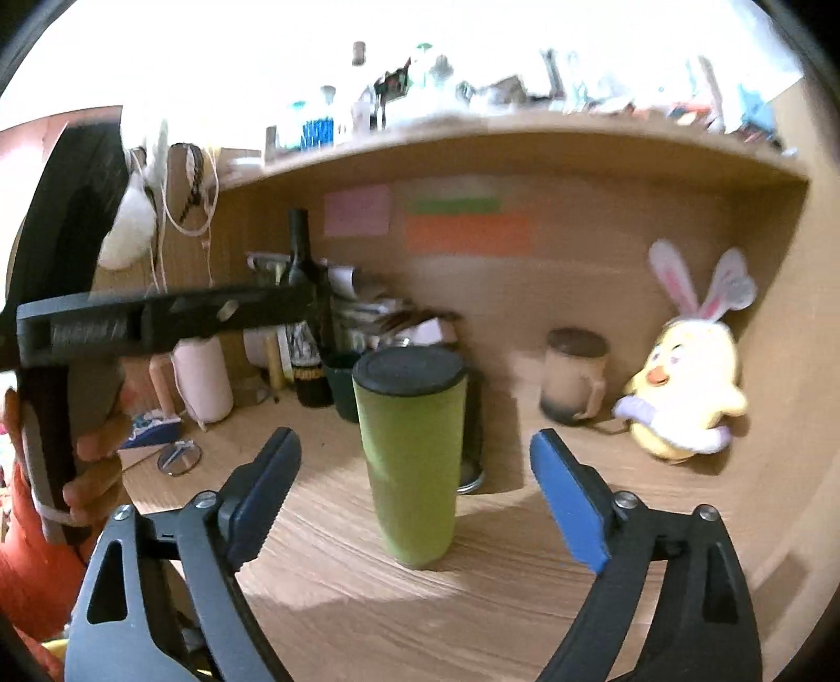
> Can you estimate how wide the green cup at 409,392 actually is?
Approximately 0.057 meters.
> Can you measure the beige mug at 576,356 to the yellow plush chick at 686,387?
Approximately 0.150 meters.
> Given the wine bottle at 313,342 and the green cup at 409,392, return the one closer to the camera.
The green cup.
